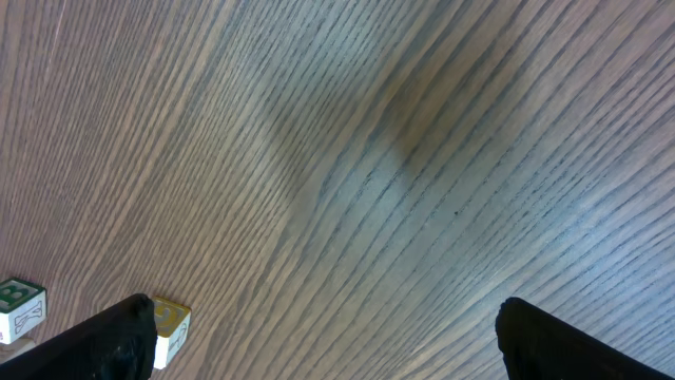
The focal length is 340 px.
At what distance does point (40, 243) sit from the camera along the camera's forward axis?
25.2 centimetres

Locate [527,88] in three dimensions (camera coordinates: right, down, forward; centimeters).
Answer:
(9.5, -4.9, 16.6)

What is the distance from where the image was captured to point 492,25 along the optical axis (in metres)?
0.160

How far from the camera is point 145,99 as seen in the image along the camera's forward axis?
19.9cm

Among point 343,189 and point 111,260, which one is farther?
point 111,260

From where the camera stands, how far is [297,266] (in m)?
0.222

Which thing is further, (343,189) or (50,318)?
(50,318)

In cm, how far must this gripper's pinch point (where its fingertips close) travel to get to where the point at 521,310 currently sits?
4.8

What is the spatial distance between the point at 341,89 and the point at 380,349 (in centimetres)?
17.5

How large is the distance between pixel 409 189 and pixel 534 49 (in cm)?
9.0

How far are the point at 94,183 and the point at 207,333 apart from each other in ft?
0.435

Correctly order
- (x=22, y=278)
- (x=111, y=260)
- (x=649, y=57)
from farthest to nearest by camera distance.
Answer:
(x=22, y=278), (x=111, y=260), (x=649, y=57)

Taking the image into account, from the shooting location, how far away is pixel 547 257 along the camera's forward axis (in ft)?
0.637

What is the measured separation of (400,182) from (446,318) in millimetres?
97

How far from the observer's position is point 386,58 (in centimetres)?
17.2

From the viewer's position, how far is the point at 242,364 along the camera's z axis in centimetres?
26.1

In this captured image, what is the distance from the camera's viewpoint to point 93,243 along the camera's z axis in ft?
0.799

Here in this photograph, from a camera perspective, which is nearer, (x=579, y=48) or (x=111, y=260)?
(x=579, y=48)

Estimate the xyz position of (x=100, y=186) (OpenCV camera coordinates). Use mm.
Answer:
(-155, -2, 226)

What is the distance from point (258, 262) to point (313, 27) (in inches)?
5.74

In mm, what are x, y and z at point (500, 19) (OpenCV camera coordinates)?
(77, -79, 158)

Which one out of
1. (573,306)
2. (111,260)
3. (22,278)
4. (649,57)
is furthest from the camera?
(22,278)

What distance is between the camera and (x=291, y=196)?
20.6 centimetres

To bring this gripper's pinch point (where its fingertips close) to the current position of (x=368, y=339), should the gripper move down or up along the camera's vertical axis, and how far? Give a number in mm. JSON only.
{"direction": "down", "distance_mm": 68}

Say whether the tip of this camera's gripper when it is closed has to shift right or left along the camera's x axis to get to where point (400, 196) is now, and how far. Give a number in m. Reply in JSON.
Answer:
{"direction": "right", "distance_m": 0.038}

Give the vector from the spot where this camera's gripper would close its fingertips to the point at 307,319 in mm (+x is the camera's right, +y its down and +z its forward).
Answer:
(-18, 55, 141)

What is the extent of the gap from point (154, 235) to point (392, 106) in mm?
179
